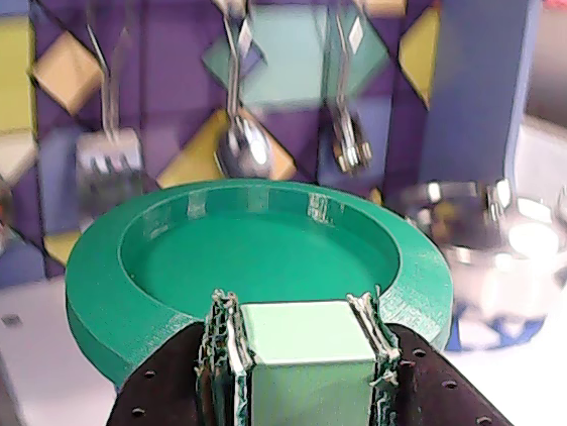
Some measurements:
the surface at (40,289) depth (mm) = 359
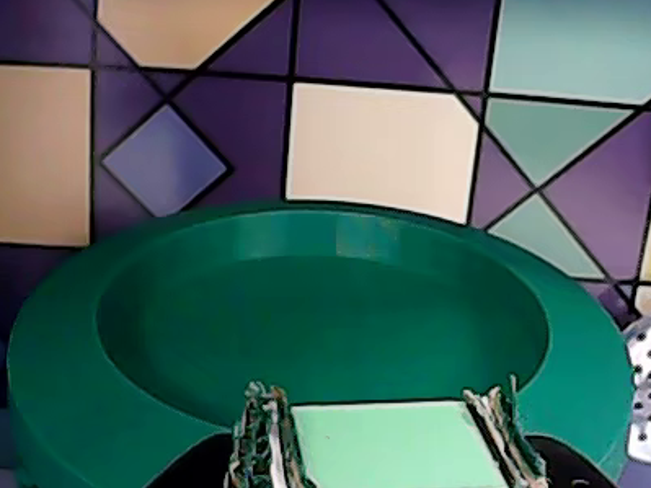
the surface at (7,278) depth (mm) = 344
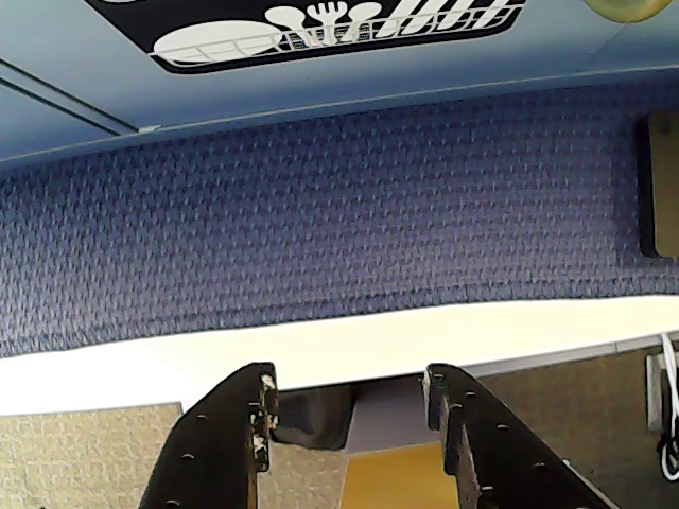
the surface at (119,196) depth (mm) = 320
